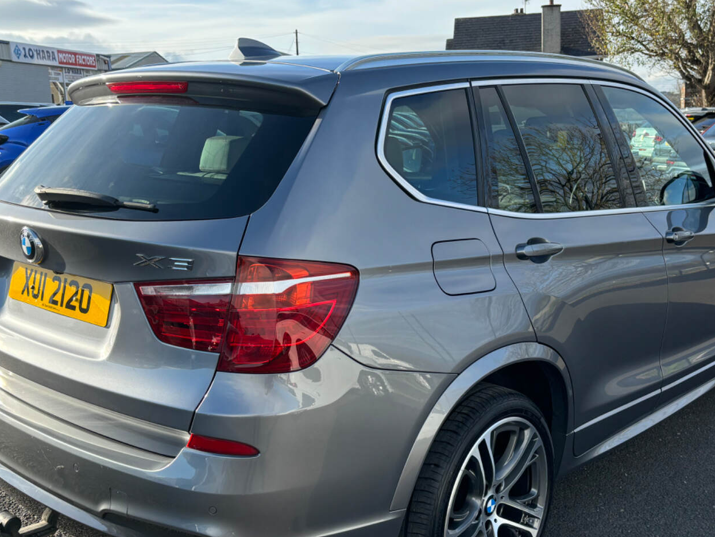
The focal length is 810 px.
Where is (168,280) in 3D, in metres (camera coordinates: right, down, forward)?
(-0.48, 0.03, 2.06)

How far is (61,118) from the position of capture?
2979mm

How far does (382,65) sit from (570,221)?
86 cm

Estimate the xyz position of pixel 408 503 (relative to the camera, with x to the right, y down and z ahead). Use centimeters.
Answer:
(14, 66, 226)

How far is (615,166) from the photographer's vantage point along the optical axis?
3179 mm

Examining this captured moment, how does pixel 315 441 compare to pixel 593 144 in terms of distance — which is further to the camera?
pixel 593 144

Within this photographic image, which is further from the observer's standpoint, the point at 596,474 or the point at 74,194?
the point at 596,474

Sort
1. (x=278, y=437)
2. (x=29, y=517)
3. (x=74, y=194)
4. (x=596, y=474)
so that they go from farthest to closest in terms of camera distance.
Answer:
(x=596, y=474), (x=29, y=517), (x=74, y=194), (x=278, y=437)

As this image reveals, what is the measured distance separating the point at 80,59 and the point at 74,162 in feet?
144

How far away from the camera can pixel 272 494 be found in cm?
200

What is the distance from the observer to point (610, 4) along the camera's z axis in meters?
27.7

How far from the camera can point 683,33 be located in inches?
1065

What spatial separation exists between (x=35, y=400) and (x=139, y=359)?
0.47 metres

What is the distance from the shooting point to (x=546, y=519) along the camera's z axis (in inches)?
111

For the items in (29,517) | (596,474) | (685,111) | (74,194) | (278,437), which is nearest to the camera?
(278,437)

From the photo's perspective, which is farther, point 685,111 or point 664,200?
point 685,111

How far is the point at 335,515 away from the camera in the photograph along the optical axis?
211 cm

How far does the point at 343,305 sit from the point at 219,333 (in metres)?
0.32

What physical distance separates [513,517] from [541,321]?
2.29 ft

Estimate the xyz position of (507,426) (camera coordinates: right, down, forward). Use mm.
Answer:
(483, 508, 2566)

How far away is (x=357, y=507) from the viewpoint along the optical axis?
2149 mm

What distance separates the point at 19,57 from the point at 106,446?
40369 millimetres

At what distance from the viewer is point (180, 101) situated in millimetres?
2486
